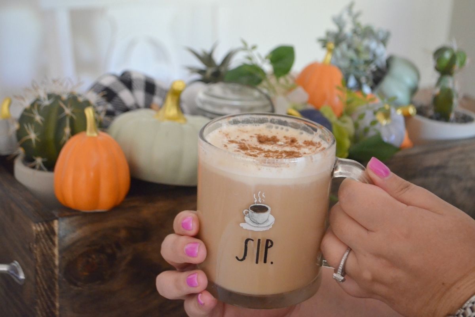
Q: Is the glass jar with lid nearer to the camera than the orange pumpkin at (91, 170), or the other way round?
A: orange pumpkin
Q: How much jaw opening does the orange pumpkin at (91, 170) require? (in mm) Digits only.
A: 66
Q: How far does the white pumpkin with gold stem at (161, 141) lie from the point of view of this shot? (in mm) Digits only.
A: 663
